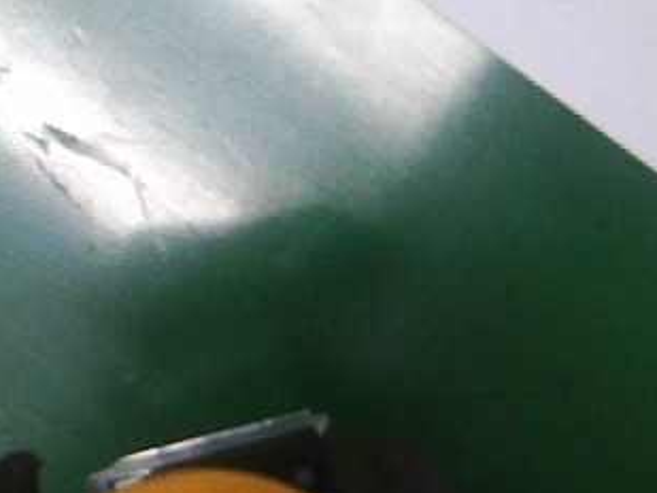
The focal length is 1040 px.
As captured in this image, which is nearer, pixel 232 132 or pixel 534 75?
pixel 232 132

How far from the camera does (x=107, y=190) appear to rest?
0.632 ft

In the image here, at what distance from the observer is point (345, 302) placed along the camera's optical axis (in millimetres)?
196

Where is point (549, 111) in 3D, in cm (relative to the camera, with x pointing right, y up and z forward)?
(4.0, 2.5, 19.9)

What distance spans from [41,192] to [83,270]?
1.7 centimetres

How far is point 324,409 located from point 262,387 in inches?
0.47

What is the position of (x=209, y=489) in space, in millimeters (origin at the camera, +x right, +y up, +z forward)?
(-11, -23, 97)

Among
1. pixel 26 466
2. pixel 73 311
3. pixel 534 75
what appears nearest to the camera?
pixel 26 466

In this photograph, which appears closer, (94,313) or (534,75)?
(94,313)

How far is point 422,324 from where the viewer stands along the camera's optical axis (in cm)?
19.7

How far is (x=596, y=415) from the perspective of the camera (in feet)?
0.655

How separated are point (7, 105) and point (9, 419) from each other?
0.194 ft

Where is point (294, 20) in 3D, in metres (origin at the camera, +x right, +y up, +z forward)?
(-0.006, 0.042, 0.196)

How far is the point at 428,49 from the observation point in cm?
19.7

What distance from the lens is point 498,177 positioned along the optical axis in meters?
0.198

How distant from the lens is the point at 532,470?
0.199m

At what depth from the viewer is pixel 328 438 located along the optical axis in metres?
0.140

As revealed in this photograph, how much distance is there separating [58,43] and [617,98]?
0.483 feet

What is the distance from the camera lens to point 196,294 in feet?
0.636

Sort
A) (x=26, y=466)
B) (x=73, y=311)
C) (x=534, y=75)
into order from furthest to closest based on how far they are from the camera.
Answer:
(x=534, y=75) > (x=73, y=311) > (x=26, y=466)

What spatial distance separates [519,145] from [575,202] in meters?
0.014

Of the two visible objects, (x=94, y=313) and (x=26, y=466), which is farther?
(x=94, y=313)
